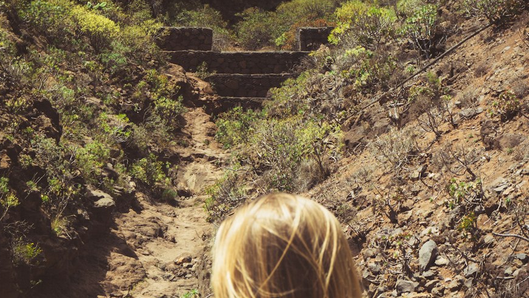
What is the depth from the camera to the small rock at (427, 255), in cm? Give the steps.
Edge pixels: (427, 240), (427, 269)
Actual size across the line of sight ~ 24.1 cm
Size in the image = 269 - 240 = 29 px
Focal length ~ 670 px
Distance from the camera = focal length * actual size / size in the image = 670 * 24.1 / 29 = 556.8 cm
